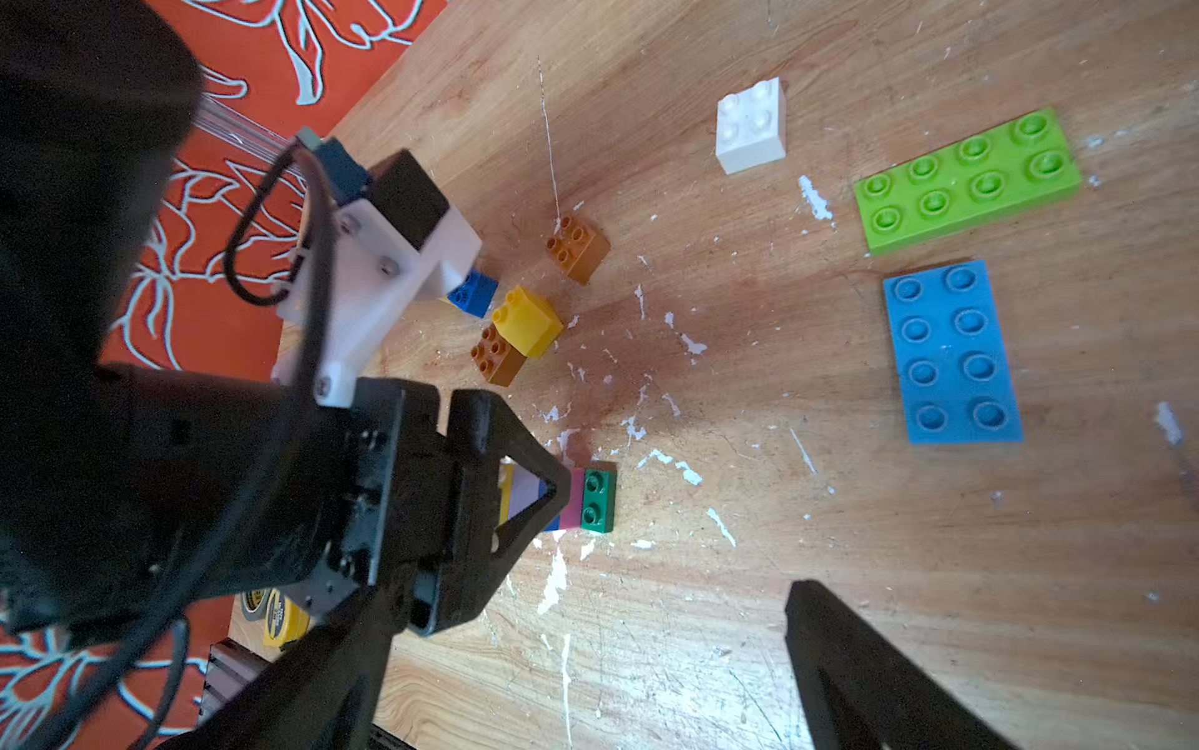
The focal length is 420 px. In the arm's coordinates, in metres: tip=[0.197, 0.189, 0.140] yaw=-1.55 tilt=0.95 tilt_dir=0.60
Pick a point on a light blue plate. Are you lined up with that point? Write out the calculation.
Light blue plate: at (951, 354)
Spot straight below the gripper: (759, 552)
Offset right in the image ≈ 0.082 m
Offset up in the image ≈ 0.072 m
Image right, in the arm's axes = (cos(yaw), sin(yaw)) = (cos(-1.55), sin(-1.55)) = (0.021, -1.000)
Image up, in the arm's axes = (-sin(yaw), cos(yaw)) = (1.000, 0.021)
Move = offset right × image right + offset up × image up = 0.082 × (0.021, -1.000) + 0.072 × (1.000, 0.021) = (0.074, -0.080) m
Goal = tip + move = (0.197, 0.189) + (0.074, -0.080) = (0.271, 0.109) m
Distance to move = √(0.074² + (-0.080)²) = 0.109 m
Lined up (within 0.02 m)? 0.109 ≥ 0.02, so no
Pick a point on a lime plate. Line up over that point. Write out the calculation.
Lime plate: at (967, 179)
Spot straight below the gripper: (759, 552)
Offset right in the image ≈ 0.098 m
Offset up in the image ≈ 0.137 m
Image right, in the arm's axes = (cos(yaw), sin(yaw)) = (cos(-1.55), sin(-1.55)) = (0.021, -1.000)
Image up, in the arm's axes = (-sin(yaw), cos(yaw)) = (1.000, 0.021)
Move = offset right × image right + offset up × image up = 0.098 × (0.021, -1.000) + 0.137 × (1.000, 0.021) = (0.139, -0.095) m
Goal = tip + move = (0.197, 0.189) + (0.139, -0.095) = (0.336, 0.094) m
Distance to move = √(0.139² + (-0.095)²) = 0.168 m
Lined up to begin with (within 0.02 m)? 0.168 ≥ 0.02, so no
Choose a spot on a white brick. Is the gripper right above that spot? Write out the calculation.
White brick: at (750, 127)
Spot straight below the gripper: (759, 552)
Offset right in the image ≈ 0.022 m, ignoring height (the point only appears left of the landing spot because of the viewpoint)
Offset up in the image ≈ 0.196 m
Image right, in the arm's axes = (cos(yaw), sin(yaw)) = (cos(-1.55), sin(-1.55)) = (0.021, -1.000)
Image up, in the arm's axes = (-sin(yaw), cos(yaw)) = (1.000, 0.021)
Move = offset right × image right + offset up × image up = 0.022 × (0.021, -1.000) + 0.196 × (1.000, 0.021) = (0.196, -0.018) m
Goal = tip + move = (0.197, 0.189) + (0.196, -0.018) = (0.393, 0.171) m
Distance to move = √(0.196² + (-0.018)²) = 0.197 m
Lined up (within 0.02 m)? 0.197 ≥ 0.02, so no
